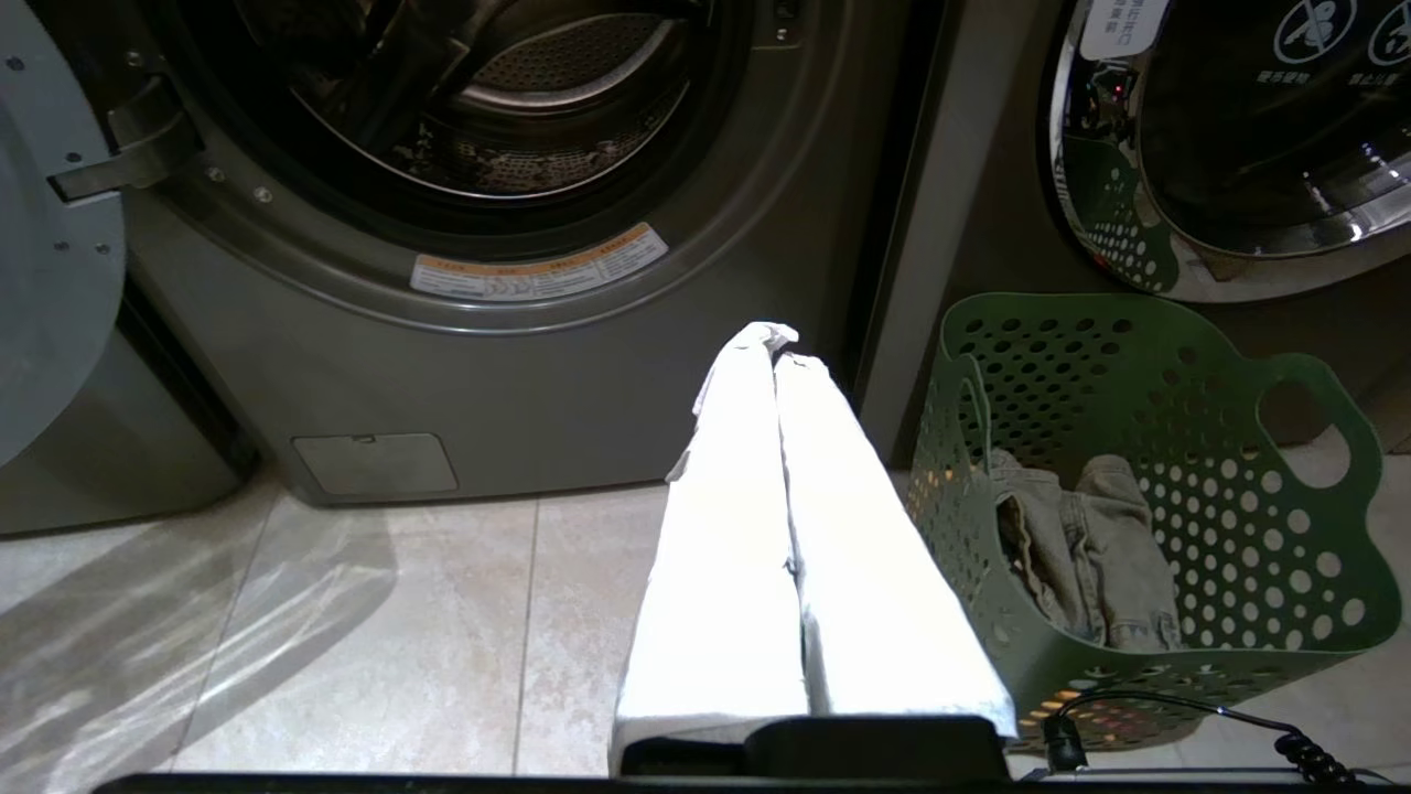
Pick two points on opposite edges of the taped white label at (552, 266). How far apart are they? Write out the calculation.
Real span ≈ 23.3 cm
Edges: (413, 286), (668, 250)
Apparent span = sqrt((668 - 413)^2 + (286 - 250)^2) = 258 px
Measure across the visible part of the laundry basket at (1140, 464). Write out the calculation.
Real span ≈ 35.6 cm
Edges: (1100, 296), (1196, 697)
Apparent span = sqrt((1196 - 1100)^2 + (697 - 296)^2) = 412 px
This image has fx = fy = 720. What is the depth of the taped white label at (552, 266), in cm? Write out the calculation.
Distance = focal length * real span / apparent span = 720 * 23.3 / 258 = 65.0 cm
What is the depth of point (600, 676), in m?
0.736
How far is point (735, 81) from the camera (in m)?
0.568
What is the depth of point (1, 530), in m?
0.815
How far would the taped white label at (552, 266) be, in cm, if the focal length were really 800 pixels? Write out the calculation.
Distance = focal length * real span / apparent span = 800 * 23.3 / 258 = 72.2 cm
